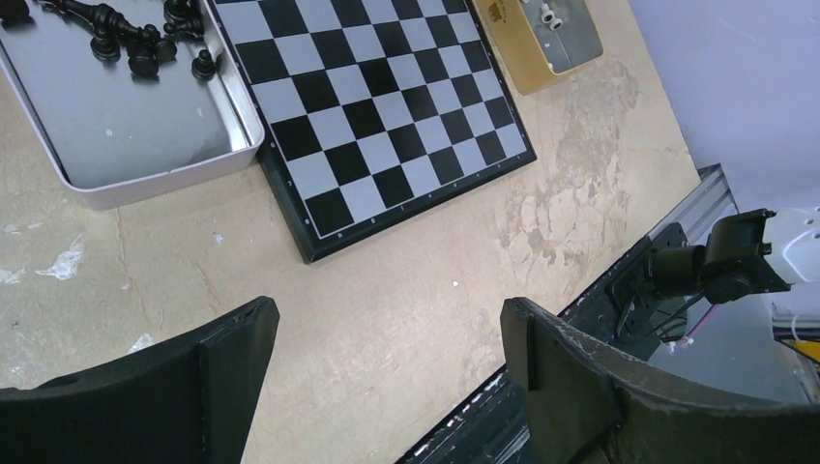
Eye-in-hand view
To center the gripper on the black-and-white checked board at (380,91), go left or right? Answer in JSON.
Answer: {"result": "left"}
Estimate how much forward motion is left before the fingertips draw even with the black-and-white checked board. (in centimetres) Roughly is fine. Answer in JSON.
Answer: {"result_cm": 26}
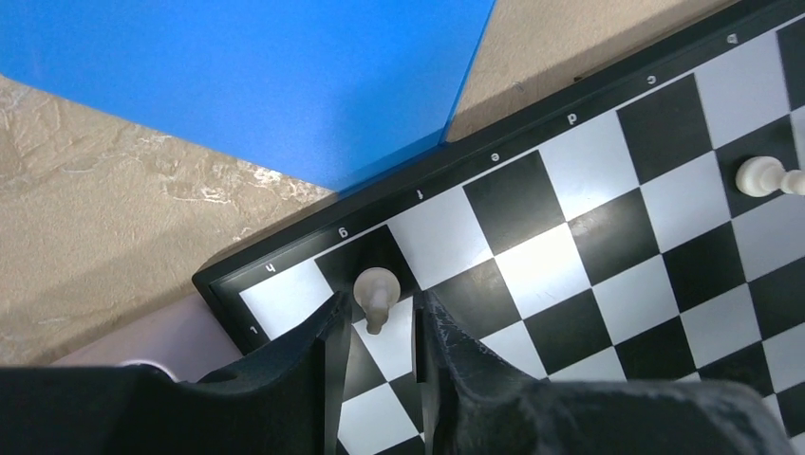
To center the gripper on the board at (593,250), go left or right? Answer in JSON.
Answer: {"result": "right"}
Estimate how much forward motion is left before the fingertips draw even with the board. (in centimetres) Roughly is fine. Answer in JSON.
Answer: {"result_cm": 2}
